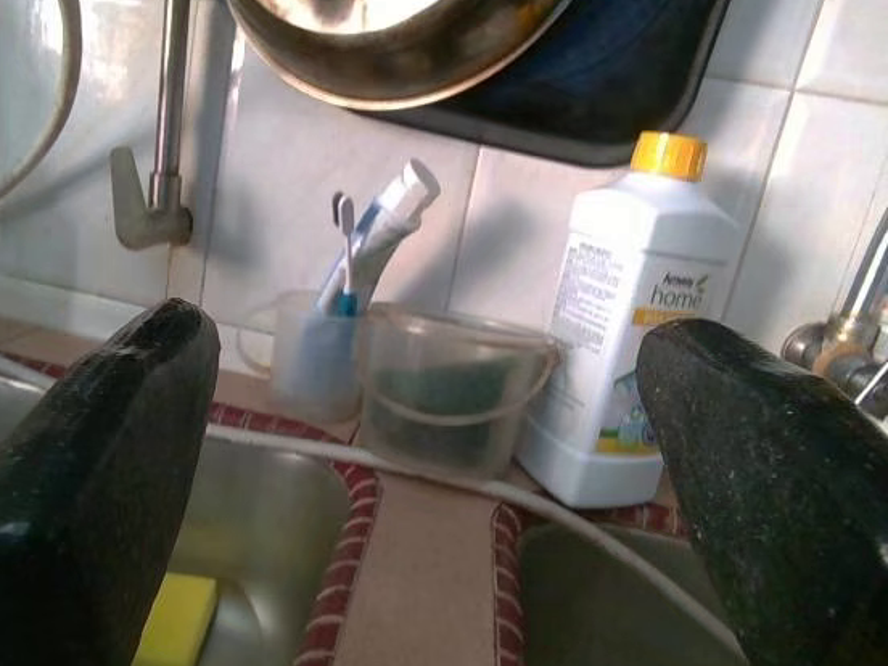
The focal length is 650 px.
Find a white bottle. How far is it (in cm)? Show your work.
Pixel: (650, 246)
Endpoints: (592, 507), (675, 136)
Apparent span = √((675 - 592)² + (507 - 136)²) = 380 px
Real span ≈ 22.7 cm
Depth = focal length · real span / apparent span = 650 · 22.7 / 380 = 38.8 cm
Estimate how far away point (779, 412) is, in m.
0.07
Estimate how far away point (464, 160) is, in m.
0.46
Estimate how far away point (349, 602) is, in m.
0.28
